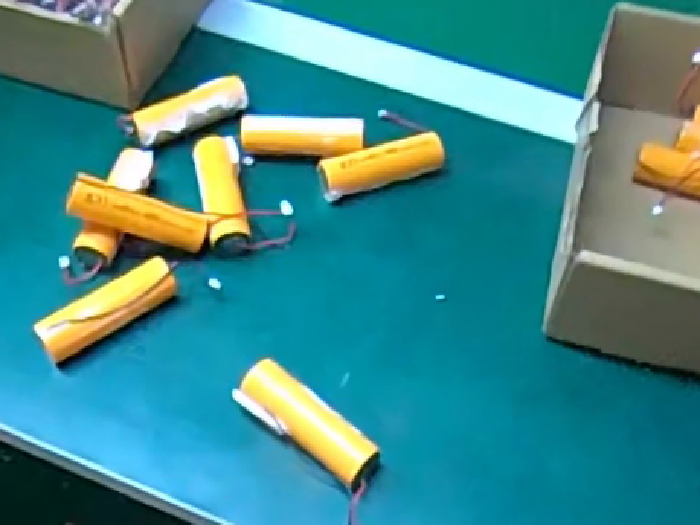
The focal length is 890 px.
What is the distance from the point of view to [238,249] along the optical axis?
0.486m

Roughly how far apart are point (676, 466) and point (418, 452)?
0.413 feet

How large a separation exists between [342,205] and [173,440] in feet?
0.549

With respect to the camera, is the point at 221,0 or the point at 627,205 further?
the point at 221,0

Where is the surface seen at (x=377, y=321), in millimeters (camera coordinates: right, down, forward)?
(14, 31, 465)

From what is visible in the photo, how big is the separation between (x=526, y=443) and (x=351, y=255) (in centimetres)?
13.7

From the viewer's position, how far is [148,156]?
500 mm

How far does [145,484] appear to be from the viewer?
40.8 centimetres

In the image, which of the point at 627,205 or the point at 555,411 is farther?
the point at 627,205

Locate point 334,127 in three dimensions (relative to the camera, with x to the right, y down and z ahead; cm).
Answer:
(-0.9, -7.8, 51.5)

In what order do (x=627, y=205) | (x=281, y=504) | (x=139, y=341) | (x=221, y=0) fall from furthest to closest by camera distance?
(x=221, y=0), (x=627, y=205), (x=139, y=341), (x=281, y=504)

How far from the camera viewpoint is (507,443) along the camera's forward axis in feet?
1.419

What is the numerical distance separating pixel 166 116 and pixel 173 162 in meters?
0.028

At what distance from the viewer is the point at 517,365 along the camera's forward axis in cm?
45.1

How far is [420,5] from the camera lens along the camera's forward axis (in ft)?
3.477

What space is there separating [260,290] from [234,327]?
0.025m

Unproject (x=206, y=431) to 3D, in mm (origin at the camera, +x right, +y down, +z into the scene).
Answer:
(-69, 81, 429)

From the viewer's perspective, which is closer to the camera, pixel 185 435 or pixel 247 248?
pixel 185 435

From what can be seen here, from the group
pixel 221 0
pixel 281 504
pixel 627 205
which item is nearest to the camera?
pixel 281 504

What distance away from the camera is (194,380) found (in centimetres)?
44.6

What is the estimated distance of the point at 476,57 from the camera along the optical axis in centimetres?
104.6

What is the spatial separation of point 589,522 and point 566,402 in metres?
0.060

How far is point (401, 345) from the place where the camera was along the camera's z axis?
0.457 m
